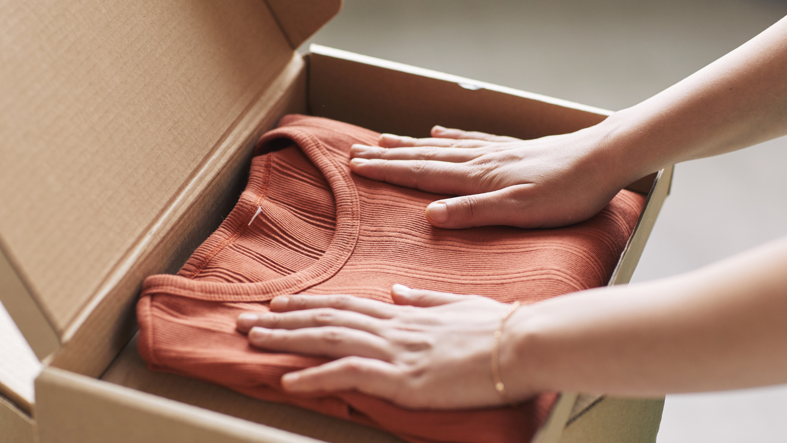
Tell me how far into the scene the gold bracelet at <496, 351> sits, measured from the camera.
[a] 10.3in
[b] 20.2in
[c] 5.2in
[b] 20.2in
